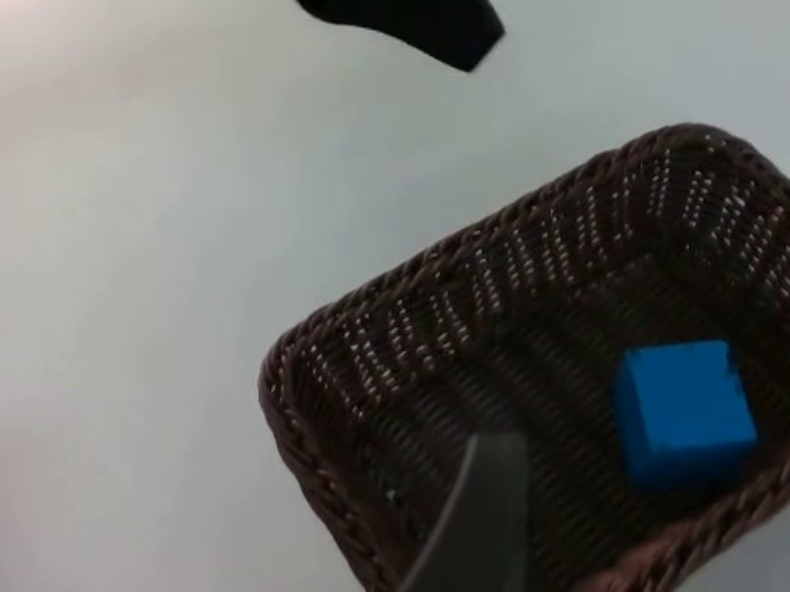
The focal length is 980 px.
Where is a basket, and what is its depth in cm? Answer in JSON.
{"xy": [678, 238], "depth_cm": 56.7}
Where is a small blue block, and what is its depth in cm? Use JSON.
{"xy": [684, 424], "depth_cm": 43.9}
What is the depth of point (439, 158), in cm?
61.9
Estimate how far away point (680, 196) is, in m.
0.556
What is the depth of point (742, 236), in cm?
54.1
